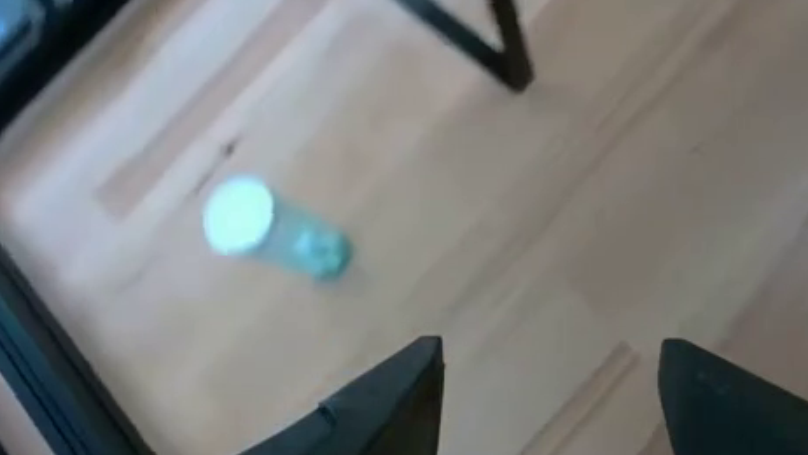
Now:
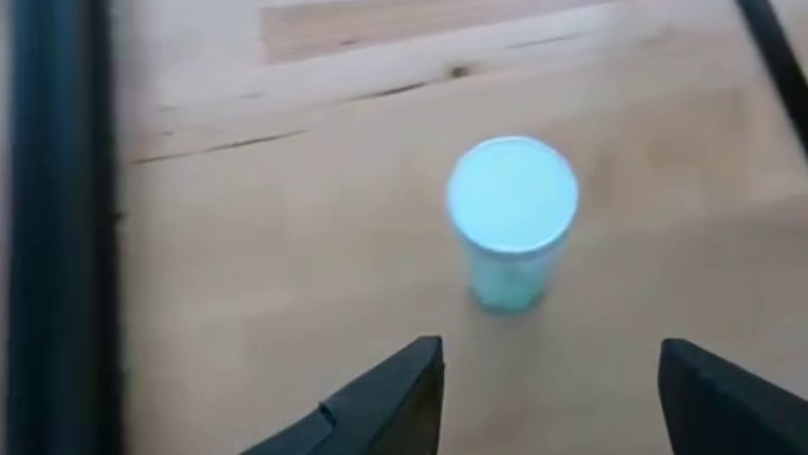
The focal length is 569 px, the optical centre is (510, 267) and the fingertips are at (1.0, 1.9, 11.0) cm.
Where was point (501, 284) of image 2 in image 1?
[317, 260]
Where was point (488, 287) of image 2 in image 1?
[312, 267]
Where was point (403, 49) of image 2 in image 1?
[190, 156]
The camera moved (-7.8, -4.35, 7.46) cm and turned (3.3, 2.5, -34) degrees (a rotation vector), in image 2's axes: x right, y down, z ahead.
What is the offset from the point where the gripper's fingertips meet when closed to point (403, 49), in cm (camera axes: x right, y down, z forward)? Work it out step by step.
Same point in image 1: (190, 156)
Lens distortion: small
With the camera's turn undone = (190, 156) rotated by (-3.3, -2.5, 34) degrees = (273, 19)
Shift in x = 273 - 403 = -130 px
Pixels from centre = 273 - 510 = -237 px
Depth = (focal length * move right - pixels from centre * move ahead) / shift = (569 * (-7.8) - (-237) * 7.46) / (-130) = (-4438.2 - (-1768.02)) / (-130) = -2670.18 / (-130) = 20.5 cm
Right of the camera = (x - centre x) * depth / focal length = (403 - 510) * 20.5 / 569 = -3.9 cm
Down from the camera = (y - centre y) * depth / focal length = (49 - 267) * 20.5 / 569 = -7.9 cm
Offset = (right, down, depth) - fingertips = (-3.9, -7.9, 20.5) - (1.0, 1.9, 11.0) = (-4.9, -9.8, 9.5) cm
Between the fingers? no
